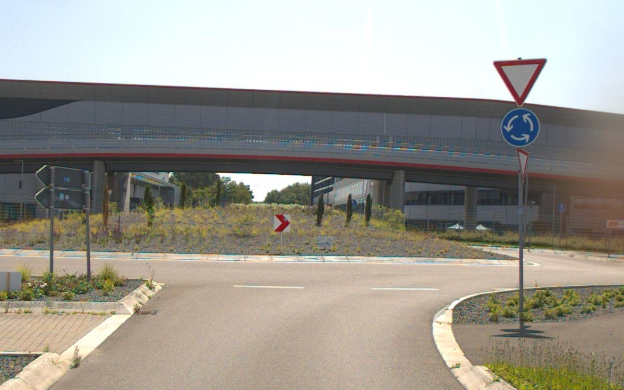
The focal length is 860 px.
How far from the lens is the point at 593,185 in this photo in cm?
7111

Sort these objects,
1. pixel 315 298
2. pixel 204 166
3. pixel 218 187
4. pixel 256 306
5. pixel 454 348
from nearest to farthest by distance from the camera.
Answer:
pixel 454 348 → pixel 256 306 → pixel 315 298 → pixel 218 187 → pixel 204 166

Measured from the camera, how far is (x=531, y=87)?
1408cm

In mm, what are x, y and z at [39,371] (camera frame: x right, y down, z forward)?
(-2399, 1477, 7392)

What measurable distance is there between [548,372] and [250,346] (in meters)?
3.52

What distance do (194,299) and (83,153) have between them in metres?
57.1

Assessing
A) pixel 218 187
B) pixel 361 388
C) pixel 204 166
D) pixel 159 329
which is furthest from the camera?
pixel 204 166

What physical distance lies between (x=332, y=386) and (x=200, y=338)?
10.4ft

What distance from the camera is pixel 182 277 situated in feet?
62.2

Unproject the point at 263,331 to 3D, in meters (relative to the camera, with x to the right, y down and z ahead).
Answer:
(-0.64, 1.69, 11.10)

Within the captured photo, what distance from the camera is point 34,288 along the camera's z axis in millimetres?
14197

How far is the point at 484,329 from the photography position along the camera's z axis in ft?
38.5

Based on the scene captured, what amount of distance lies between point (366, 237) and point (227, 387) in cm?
2465

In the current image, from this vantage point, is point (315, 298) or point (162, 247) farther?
point (162, 247)

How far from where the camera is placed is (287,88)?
262ft

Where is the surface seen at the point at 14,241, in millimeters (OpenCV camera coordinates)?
(-10369, 1541, 29266)

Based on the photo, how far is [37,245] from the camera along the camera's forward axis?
27214 millimetres

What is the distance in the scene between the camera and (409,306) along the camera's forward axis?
14501mm

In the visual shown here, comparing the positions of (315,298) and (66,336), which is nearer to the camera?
(66,336)

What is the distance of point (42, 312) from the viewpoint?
486 inches

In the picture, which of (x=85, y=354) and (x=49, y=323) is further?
(x=49, y=323)

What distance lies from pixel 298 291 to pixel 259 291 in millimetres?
812

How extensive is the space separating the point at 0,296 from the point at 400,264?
45.6 ft
